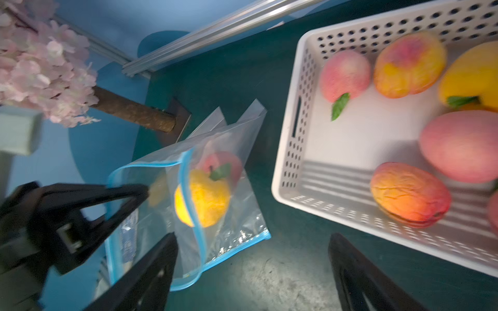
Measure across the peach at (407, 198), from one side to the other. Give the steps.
Physical size ~ 6.1 cm
Edge pixels: (398, 220), (420, 169)
Apparent size = sqrt((420 - 398)**2 + (220 - 169)**2) = 56 px
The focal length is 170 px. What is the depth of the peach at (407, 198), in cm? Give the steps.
Distance = focal length * physical size / apparent size = 170 * 6.1 / 56 = 18.5 cm
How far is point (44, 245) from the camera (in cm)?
14.0
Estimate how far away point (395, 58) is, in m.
0.226
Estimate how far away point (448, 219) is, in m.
0.214
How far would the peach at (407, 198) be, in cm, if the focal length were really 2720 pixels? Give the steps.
Distance = focal length * physical size / apparent size = 2720 * 6.1 / 56 = 296.3 cm
